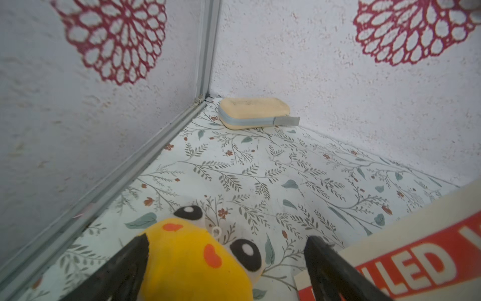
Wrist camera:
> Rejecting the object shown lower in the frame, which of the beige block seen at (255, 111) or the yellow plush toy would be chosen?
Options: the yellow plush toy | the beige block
the beige block
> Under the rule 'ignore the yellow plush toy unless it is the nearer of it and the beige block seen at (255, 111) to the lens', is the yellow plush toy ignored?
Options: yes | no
no
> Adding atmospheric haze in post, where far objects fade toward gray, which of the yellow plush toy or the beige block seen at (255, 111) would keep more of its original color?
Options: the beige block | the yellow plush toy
the yellow plush toy
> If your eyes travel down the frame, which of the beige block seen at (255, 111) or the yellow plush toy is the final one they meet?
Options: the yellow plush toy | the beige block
the yellow plush toy
